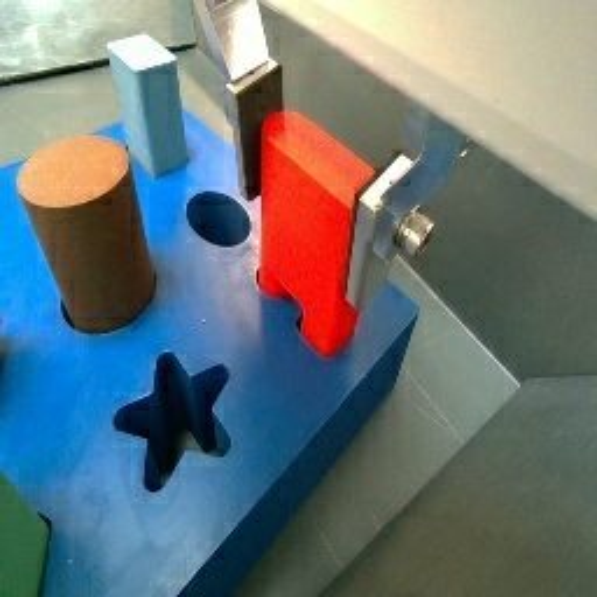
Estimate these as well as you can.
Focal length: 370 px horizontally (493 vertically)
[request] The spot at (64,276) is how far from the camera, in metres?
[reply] 0.143
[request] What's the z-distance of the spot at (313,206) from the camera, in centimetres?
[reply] 12.9
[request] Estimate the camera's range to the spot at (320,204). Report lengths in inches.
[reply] 4.9
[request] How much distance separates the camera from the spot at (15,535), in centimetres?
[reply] 9.8
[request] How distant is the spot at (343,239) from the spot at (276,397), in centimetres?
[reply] 5.8
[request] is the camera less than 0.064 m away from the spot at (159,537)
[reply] No
